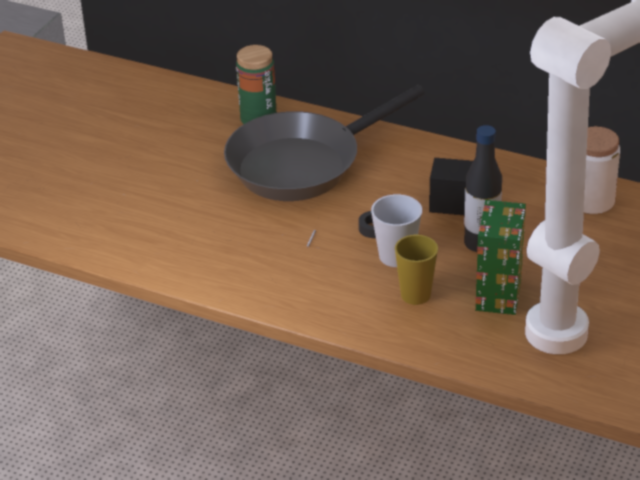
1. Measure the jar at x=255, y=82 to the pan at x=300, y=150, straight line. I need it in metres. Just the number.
0.15
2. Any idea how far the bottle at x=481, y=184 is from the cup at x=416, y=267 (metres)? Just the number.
0.19
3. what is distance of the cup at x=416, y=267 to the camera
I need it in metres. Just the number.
2.61
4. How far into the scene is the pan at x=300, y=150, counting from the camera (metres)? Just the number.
3.01
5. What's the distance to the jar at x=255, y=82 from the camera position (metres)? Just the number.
3.00
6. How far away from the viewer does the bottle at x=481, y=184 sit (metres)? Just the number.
2.68
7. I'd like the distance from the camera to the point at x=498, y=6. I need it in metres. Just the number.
3.18
